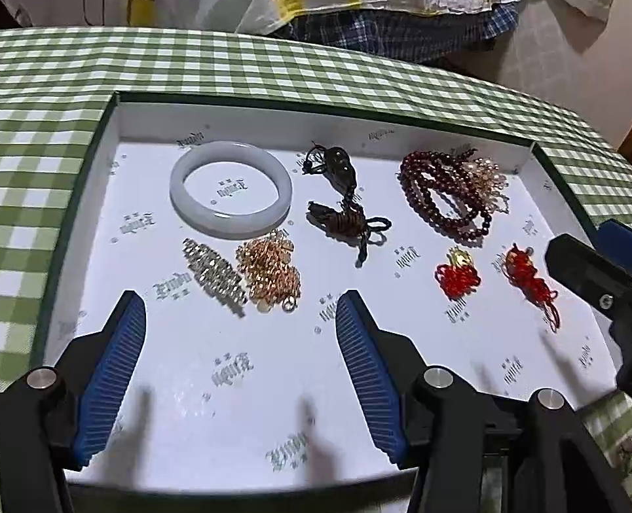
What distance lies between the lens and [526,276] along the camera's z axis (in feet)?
0.77

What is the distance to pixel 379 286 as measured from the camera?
8.32 inches

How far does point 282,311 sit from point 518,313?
14.6 cm

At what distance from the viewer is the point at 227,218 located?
0.20 m

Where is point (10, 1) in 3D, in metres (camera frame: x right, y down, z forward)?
(-0.979, -0.822, 0.837)

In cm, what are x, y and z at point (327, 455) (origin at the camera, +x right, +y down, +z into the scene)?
(0.8, 8.2, 15.3)

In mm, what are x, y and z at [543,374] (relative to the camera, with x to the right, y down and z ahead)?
(135, 72, 203)

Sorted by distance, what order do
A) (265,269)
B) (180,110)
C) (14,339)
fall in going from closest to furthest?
(14,339) → (265,269) → (180,110)

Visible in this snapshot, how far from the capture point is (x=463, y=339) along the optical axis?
205 millimetres

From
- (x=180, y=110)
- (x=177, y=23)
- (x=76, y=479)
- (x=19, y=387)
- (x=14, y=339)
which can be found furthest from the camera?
(x=177, y=23)

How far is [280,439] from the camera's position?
15.2 centimetres

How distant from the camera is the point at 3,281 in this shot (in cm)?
15.1

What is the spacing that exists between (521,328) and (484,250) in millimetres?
59

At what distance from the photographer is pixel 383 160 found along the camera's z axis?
0.915 ft

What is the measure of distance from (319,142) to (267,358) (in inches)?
5.88

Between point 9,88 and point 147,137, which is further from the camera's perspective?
point 9,88

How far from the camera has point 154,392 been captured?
5.81 inches

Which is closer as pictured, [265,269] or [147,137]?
[265,269]

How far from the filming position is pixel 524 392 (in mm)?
193

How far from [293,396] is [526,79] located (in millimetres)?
1784

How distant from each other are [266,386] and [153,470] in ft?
0.19

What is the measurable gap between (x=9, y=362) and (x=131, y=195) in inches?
4.41
